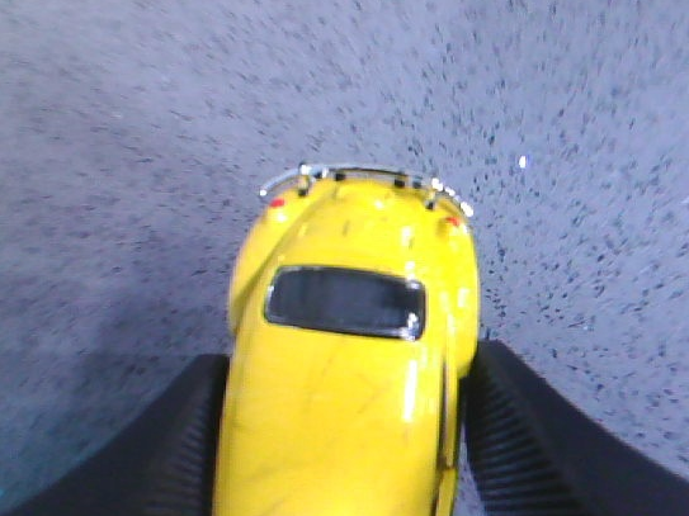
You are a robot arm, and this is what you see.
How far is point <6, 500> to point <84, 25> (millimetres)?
196 mm

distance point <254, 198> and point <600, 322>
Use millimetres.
141 mm

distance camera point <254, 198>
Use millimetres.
253 mm

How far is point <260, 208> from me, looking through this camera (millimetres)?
251 mm

